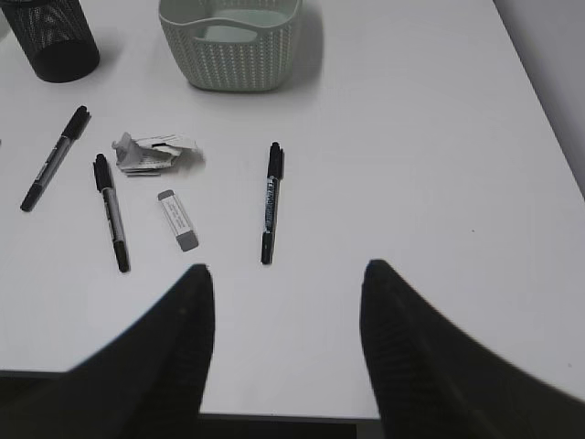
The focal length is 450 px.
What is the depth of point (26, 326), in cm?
34.6
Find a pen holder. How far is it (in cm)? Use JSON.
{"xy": [54, 38], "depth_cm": 49.3}
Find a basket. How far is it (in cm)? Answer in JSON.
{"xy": [230, 46], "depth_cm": 45.5}
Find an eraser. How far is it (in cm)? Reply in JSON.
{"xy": [179, 221], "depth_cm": 39.3}
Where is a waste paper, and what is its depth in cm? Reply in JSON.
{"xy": [154, 155], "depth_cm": 44.4}
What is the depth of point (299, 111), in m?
0.499
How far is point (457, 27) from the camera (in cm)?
59.6
